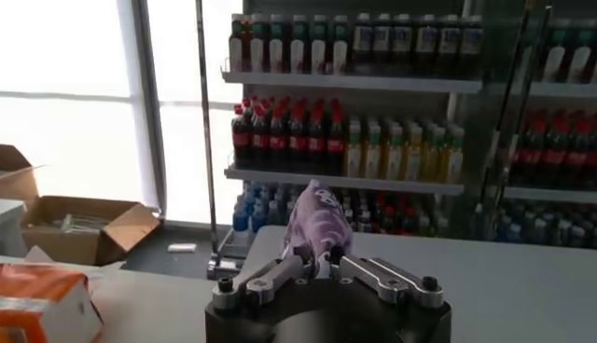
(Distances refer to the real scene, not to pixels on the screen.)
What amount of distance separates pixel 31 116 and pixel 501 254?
8.368 ft

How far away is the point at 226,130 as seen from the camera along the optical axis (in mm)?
1691

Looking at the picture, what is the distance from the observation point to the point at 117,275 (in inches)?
19.93

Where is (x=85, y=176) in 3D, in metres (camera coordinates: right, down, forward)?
(-1.430, 0.000, 2.046)

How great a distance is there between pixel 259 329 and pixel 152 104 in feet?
6.245

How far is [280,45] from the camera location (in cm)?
106.3

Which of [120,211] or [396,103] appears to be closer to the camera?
[396,103]

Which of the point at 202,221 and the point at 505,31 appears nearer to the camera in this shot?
the point at 505,31

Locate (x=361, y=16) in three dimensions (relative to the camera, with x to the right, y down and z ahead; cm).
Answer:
(21.1, -53.9, 103.1)

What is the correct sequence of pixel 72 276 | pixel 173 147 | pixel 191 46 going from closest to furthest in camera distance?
pixel 72 276 < pixel 191 46 < pixel 173 147

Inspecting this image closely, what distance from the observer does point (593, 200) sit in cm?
107.7

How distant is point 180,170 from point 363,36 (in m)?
1.396

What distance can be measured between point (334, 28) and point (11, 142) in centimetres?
225.1

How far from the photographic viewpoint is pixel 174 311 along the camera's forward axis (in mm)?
440

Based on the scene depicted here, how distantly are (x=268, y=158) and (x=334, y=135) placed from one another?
269mm

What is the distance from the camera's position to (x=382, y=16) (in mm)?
1030

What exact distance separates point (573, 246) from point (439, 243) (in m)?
0.890

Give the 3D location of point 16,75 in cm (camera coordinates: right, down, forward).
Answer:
(-172.5, -61.4, 186.6)

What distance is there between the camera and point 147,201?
2.060m

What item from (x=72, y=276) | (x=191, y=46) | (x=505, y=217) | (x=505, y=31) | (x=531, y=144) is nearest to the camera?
(x=72, y=276)

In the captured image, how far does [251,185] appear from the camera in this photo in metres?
1.424

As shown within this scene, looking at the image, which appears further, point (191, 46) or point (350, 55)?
point (191, 46)

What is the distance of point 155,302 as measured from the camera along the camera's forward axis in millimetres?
455
